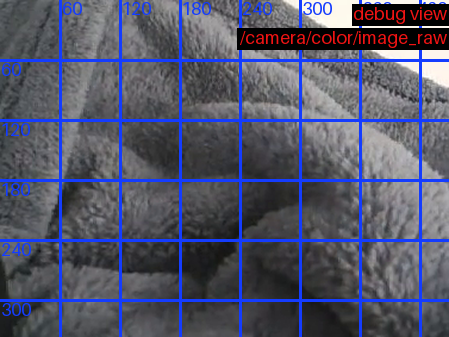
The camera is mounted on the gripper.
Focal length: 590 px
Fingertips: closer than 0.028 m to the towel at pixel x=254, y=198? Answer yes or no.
No

